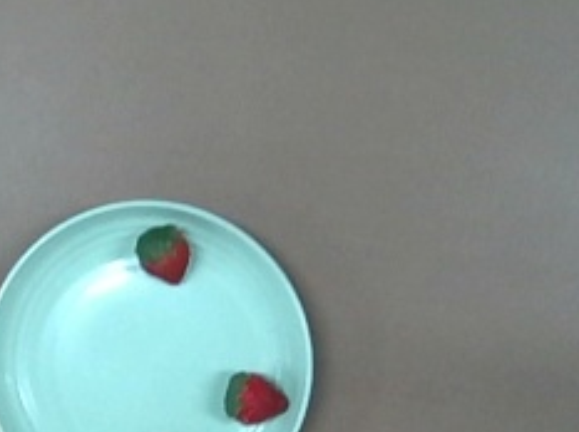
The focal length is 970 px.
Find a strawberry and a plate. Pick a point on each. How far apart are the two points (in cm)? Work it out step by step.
Strawberry: pixel (254, 400), depth ≈ 57.1 cm
Plate: pixel (105, 358), depth ≈ 59.8 cm
Gap across the image ≈ 9.3 cm
Depth gap = 59.8 - 57.1 = 2.7 cm
Total distance = √(gap across the image² + depth gap²) = √(9.3² + 2.7²) = 9.7 cm
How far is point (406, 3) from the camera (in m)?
0.57
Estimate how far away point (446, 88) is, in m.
0.57
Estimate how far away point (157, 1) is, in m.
0.57
